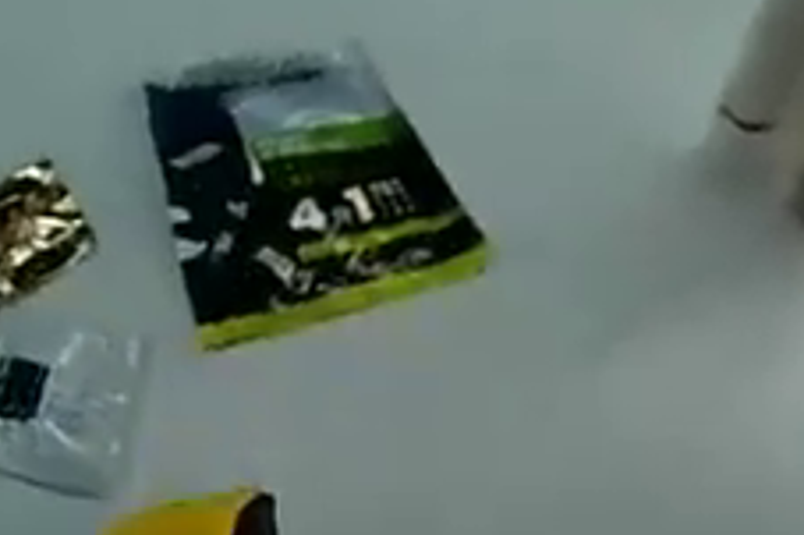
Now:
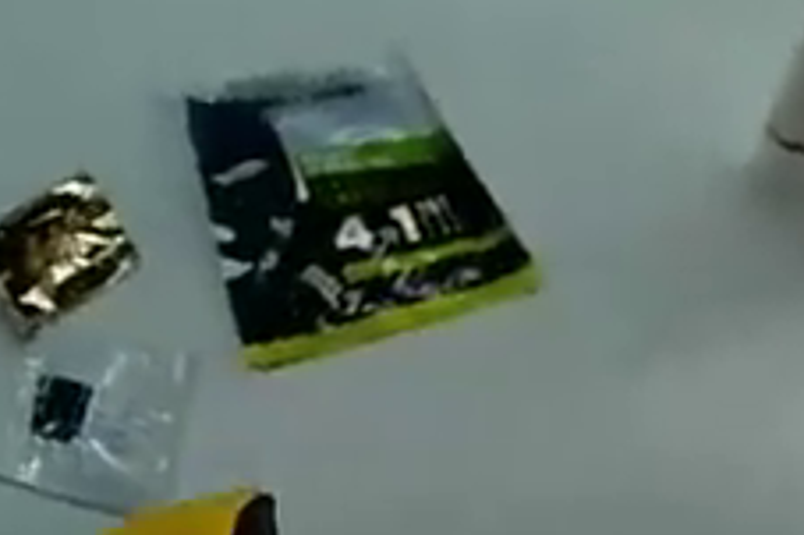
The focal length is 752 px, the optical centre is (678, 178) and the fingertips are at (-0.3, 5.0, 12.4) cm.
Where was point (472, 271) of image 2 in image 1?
[425, 250]
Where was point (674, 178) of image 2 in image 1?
[630, 162]
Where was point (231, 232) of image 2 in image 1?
[187, 213]
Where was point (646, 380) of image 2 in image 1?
[605, 361]
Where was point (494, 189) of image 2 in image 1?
[447, 170]
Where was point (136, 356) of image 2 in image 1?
[92, 337]
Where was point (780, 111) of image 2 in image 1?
[733, 91]
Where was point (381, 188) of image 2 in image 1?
[335, 170]
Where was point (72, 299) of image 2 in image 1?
[31, 281]
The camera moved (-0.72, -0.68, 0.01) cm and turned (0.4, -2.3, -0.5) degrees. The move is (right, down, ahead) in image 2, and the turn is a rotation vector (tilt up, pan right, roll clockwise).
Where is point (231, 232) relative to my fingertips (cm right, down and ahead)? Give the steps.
Match in image 1: (187, 213)
Lens distortion: too large to triangulate
Estimated depth ≈ 24.9 cm
Right of the camera ≈ -17.0 cm
Down from the camera ≈ 2.0 cm
Offset = (right, down, depth) - fingertips = (-17.0, 2.0, 24.9) - (-0.3, 5.0, 12.4) = (-16.7, -3.0, 12.5) cm
Between the fingers? no
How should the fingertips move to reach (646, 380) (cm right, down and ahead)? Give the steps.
Match in image 1: (605, 361)
Lens distortion: too large to triangulate
Estimated depth ≈ 26.8 cm
Right of the camera ≈ -1.2 cm
Down from the camera ≈ 7.4 cm
Offset = (right, down, depth) - fingertips = (-1.2, 7.4, 26.8) - (-0.3, 5.0, 12.4) = (-0.9, 2.4, 14.4) cm
Between the fingers? no
